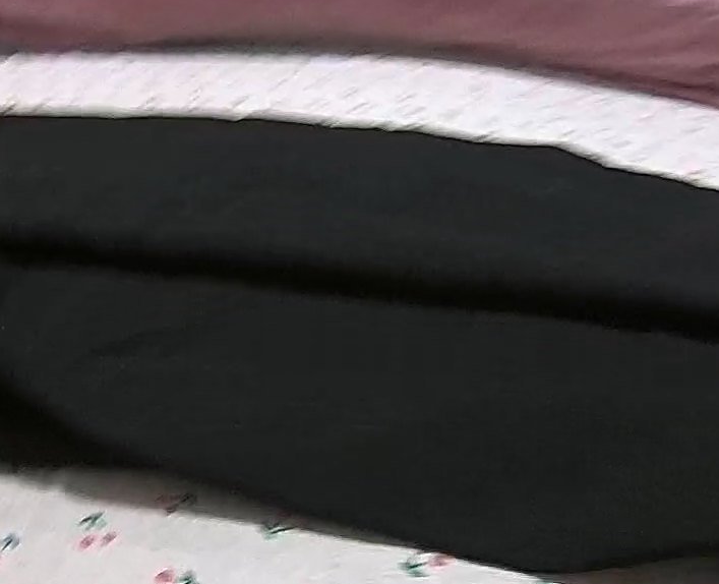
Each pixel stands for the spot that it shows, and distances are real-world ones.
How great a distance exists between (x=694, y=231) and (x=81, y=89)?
1.514ft

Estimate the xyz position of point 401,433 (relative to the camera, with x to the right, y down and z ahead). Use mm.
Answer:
(13, 44, 232)

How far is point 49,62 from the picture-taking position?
65.6cm

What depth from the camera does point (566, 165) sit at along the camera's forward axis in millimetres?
444

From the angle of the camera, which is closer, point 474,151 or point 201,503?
point 201,503

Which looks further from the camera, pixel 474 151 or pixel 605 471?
pixel 474 151

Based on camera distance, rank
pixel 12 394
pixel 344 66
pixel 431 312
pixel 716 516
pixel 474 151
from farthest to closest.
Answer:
pixel 344 66 → pixel 474 151 → pixel 431 312 → pixel 12 394 → pixel 716 516

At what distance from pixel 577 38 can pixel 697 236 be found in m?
0.37

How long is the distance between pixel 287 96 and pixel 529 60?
0.909 feet

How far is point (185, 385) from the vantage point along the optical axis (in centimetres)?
24.4

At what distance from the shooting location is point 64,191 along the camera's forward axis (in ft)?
1.17

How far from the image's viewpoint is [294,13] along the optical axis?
0.67m

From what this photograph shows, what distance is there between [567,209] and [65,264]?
24.7cm

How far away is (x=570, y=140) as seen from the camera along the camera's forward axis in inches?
20.57

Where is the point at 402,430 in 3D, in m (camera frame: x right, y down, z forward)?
(0.013, 0.043, 0.233)

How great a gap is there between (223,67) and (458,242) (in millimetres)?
374

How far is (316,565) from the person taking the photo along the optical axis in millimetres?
192

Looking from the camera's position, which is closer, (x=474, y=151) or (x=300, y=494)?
(x=300, y=494)

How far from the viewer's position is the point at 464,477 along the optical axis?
21.6cm

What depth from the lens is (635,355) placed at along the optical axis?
0.28 metres

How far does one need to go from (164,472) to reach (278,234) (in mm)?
135

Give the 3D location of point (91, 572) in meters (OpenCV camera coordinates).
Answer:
(-0.074, 0.073, 0.186)

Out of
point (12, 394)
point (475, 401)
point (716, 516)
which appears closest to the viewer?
point (716, 516)
